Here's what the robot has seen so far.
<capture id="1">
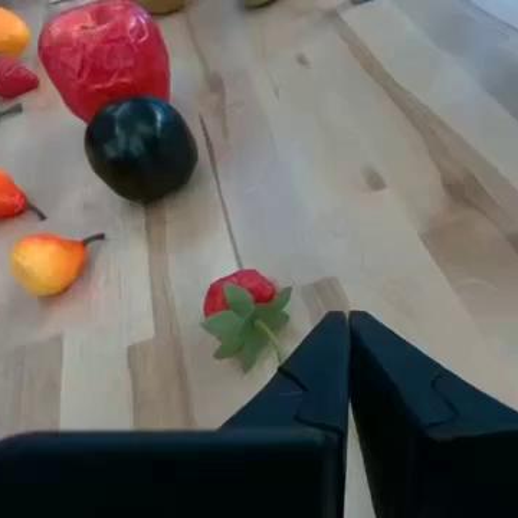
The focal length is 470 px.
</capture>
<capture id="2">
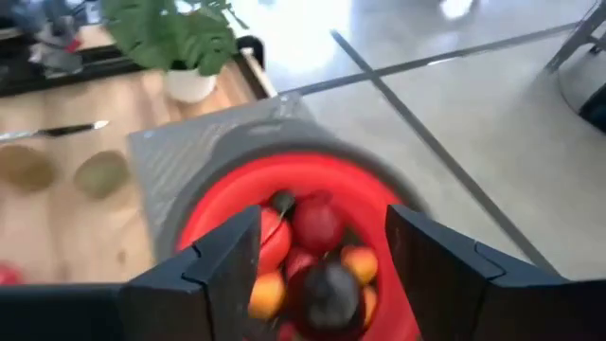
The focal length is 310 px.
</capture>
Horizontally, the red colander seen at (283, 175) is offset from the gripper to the left.
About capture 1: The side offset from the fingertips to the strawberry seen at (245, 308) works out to 3.6 cm to the left.
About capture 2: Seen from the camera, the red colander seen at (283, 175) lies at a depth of 27.4 cm.
